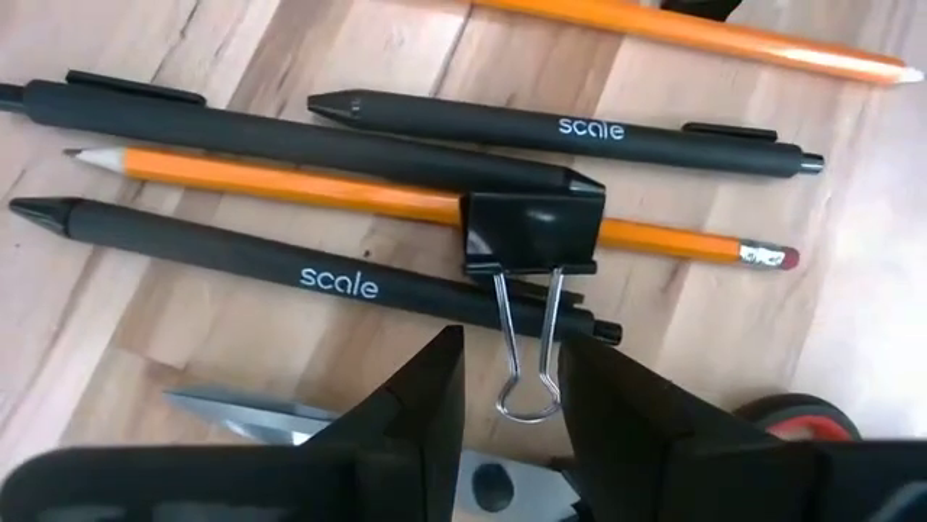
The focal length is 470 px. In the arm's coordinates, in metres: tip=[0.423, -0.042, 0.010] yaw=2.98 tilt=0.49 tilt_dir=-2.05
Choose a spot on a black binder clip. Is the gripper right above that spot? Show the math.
Black binder clip: pixel (529, 226)
Going straight down, the gripper lands at: (511, 339)
Gap right in the image ≈ 0.002 m
Gap up in the image ≈ 0.027 m
Image right, in the arm's axes = (cos(yaw), sin(yaw)) = (cos(2.98), sin(2.98)) = (-0.987, 0.161)
Image up, in the arm's axes = (-sin(yaw), cos(yaw)) = (-0.161, -0.987)
Move = gap right × image right + gap up × image up = 0.002 × (-0.987, 0.161) + 0.027 × (-0.161, -0.987) = (-0.006, -0.026) m
Target = tip + move = (0.423, -0.042) + (-0.006, -0.026) = (0.417, -0.068) m
Distance to move = √((-0.006)² + (-0.026)²) = 0.027 m
Lined up (within 0.02 m)? 0.027 ≥ 0.02, so no
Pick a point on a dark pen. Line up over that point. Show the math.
Dark pen: pixel (713, 147)
Going straight down, the gripper lands at: (511, 339)
Gap right in the image ≈ 0.058 m
Gap up in the image ≈ 0.052 m
Image right, in the arm's axes = (cos(yaw), sin(yaw)) = (cos(2.98), sin(2.98)) = (-0.987, 0.161)
Image up, in the arm's axes = (-sin(yaw), cos(yaw)) = (-0.161, -0.987)
Move = gap right × image right + gap up × image up = 0.058 × (-0.987, 0.161) + 0.052 × (-0.161, -0.987) = (-0.066, -0.042) m
Target = tip + move = (0.423, -0.042) + (-0.066, -0.042) = (0.357, -0.084) m
Distance to move = √((-0.066)² + (-0.042)²) = 0.078 m
Lined up already (within 0.02 m)? 0.078 ≥ 0.02, so no
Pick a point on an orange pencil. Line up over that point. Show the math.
Orange pencil: pixel (149, 166)
Going straight down, the gripper lands at: (511, 339)
Gap right in the image ≈ -0.085 m
Gap up in the image ≈ 0.040 m
Image right, in the arm's axes = (cos(yaw), sin(yaw)) = (cos(2.98), sin(2.98)) = (-0.987, 0.161)
Image up, in the arm's axes = (-sin(yaw), cos(yaw)) = (-0.161, -0.987)
Move = gap right × image right + gap up × image up = -0.085 × (-0.987, 0.161) + 0.040 × (-0.161, -0.987) = (0.077, -0.053) m
Target = tip + move = (0.423, -0.042) + (0.077, -0.053) = (0.500, -0.095) m
Distance to move = √(0.077² + (-0.053)²) = 0.093 m
Lined up already (within 0.02 m)? 0.093 ≥ 0.02, so no
